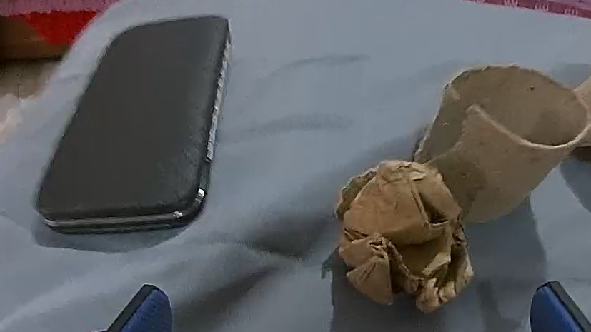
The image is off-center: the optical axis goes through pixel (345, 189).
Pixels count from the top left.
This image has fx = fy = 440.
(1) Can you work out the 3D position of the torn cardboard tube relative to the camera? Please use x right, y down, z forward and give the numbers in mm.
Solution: (50, -6, 132)
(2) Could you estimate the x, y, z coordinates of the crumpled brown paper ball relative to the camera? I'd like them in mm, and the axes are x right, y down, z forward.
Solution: (18, 24, 133)
